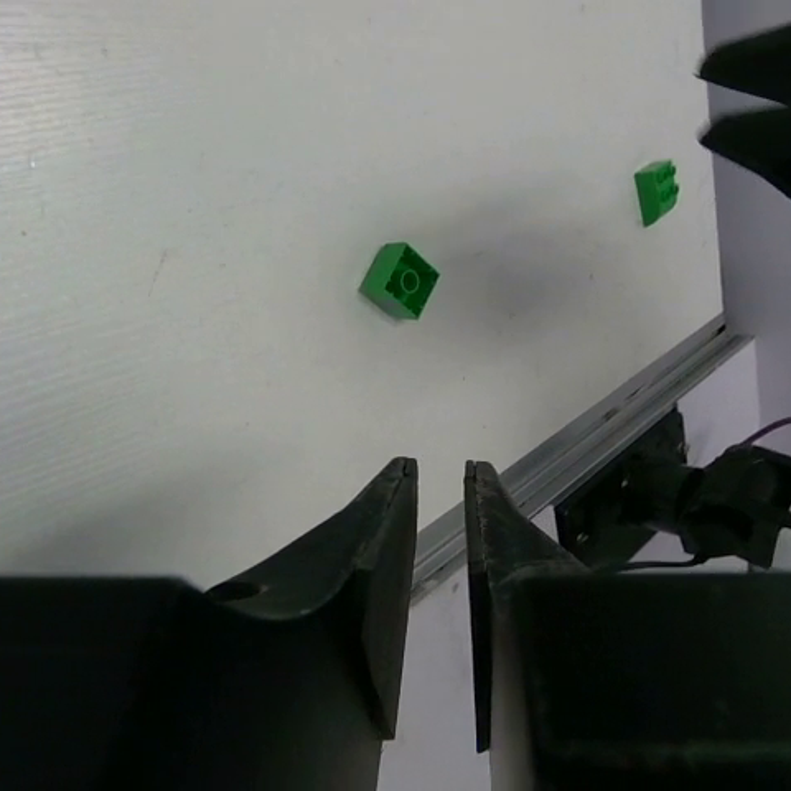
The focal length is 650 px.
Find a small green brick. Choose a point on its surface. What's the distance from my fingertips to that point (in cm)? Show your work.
Where the fingertips would meet: at (440, 474), depth ≈ 14.9 cm
Small green brick: at (401, 279), depth ≈ 36.0 cm
Forward = object depth − fingertip depth = 36.0 − 14.9 = 21.1 cm
Right of the fingertips ≈ -3.0 cm
Down from the fingertips ≈ -8.5 cm
Straight-line distance = √(forward² + right² + down²) = √(21.1² + (-3.0)² + (-8.5)²) = 22.9 cm
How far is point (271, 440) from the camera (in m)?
0.339
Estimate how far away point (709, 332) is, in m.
0.694
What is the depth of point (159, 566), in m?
0.306
